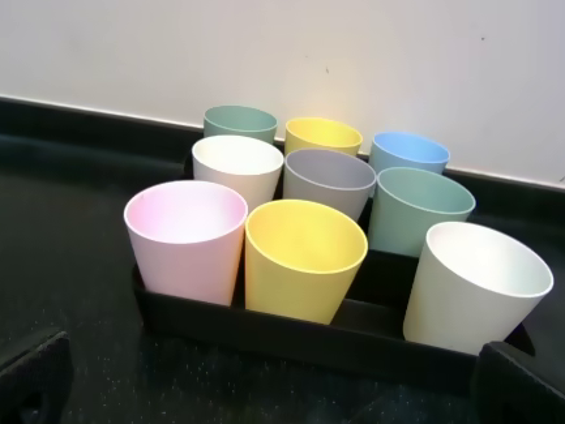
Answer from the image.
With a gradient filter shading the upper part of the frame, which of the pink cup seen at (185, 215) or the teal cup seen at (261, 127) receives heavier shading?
The teal cup.

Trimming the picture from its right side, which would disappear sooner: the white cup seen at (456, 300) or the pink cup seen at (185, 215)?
The white cup.

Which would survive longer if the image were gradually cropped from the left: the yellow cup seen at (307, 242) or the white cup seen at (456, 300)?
The white cup.

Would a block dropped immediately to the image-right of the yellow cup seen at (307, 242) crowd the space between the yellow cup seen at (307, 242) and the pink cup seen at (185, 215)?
No.

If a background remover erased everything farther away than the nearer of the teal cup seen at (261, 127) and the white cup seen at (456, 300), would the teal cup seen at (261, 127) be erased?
Yes.

